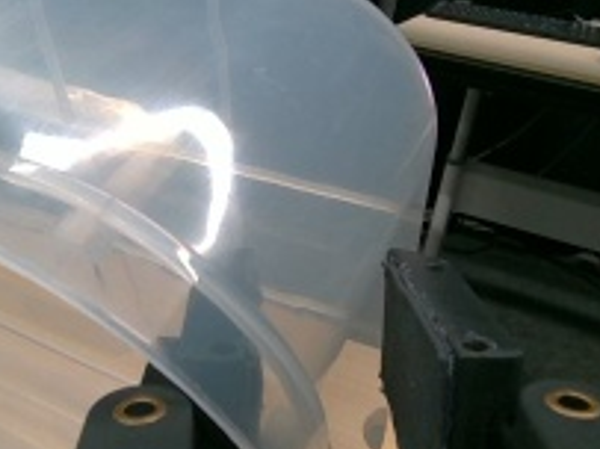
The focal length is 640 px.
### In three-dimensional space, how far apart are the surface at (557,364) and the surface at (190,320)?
1.68 m

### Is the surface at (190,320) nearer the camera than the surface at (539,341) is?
Yes

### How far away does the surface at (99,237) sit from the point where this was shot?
0.08 m

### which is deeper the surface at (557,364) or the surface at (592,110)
The surface at (557,364)

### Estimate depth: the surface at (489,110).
1.81 m

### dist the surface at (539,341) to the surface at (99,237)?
1.75 m

